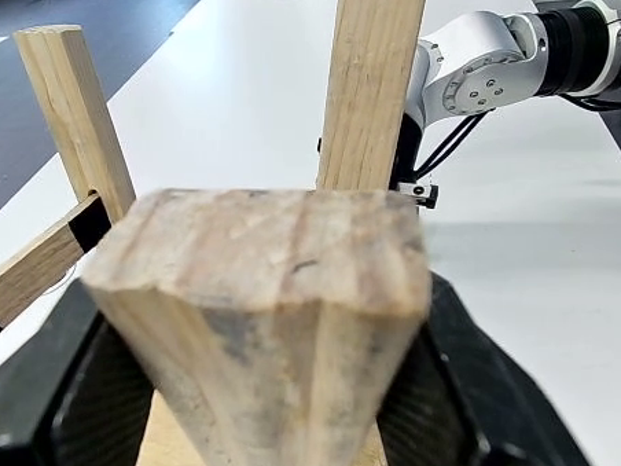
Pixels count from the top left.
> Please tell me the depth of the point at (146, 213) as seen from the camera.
65 millimeters
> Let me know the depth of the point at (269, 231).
62 millimeters
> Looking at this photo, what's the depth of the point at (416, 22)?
172 millimeters
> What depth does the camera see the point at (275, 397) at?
66 millimeters
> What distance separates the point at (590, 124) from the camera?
487 millimeters
